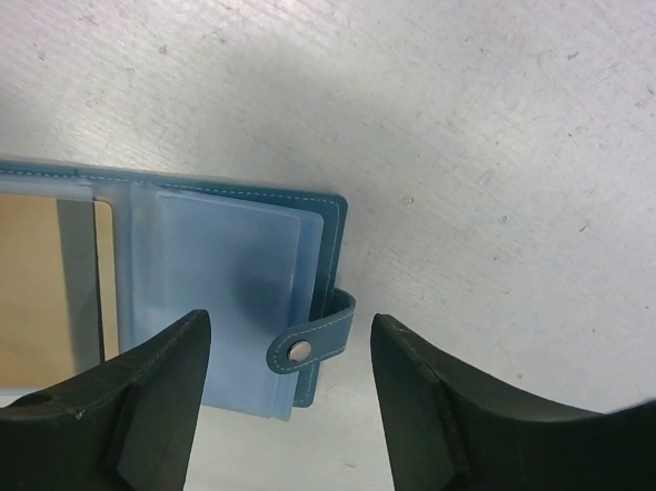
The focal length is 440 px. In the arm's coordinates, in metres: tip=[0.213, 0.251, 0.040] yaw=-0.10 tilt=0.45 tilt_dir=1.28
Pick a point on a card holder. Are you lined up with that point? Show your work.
Card holder: pixel (249, 254)
Where the gripper would land: (282, 276)
Error right in the image ≈ -0.013 m
Error up in the image ≈ 0.009 m
Image right, in the arm's axes = (cos(yaw), sin(yaw)) = (cos(-0.10), sin(-0.10)) = (0.995, -0.100)
Image up, in the arm's axes = (-sin(yaw), cos(yaw)) = (0.100, 0.995)
Move = error right · image right + error up · image up = -0.013 · (0.995, -0.100) + 0.009 · (0.100, 0.995) = (-0.012, 0.010) m
Target = tip + move = (0.213, 0.251) + (-0.012, 0.010) = (0.201, 0.261) m
Distance to move = √((-0.012)² + 0.010²) = 0.016 m
Lined up (within 0.02 m)? 0.016 < 0.02, so yes
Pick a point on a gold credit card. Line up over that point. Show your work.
Gold credit card: pixel (35, 256)
Where the gripper would land: (282, 276)
Error right in the image ≈ -0.098 m
Error up in the image ≈ 0.010 m
Image right, in the arm's axes = (cos(yaw), sin(yaw)) = (cos(-0.10), sin(-0.10)) = (0.995, -0.100)
Image up, in the arm's axes = (-sin(yaw), cos(yaw)) = (0.100, 0.995)
Move = error right · image right + error up · image up = -0.098 · (0.995, -0.100) + 0.010 · (0.100, 0.995) = (-0.097, 0.020) m
Target = tip + move = (0.213, 0.251) + (-0.097, 0.020) = (0.116, 0.271) m
Distance to move = √((-0.097)² + 0.020²) = 0.099 m
Lined up already (within 0.02 m)? 0.099 ≥ 0.02, so no
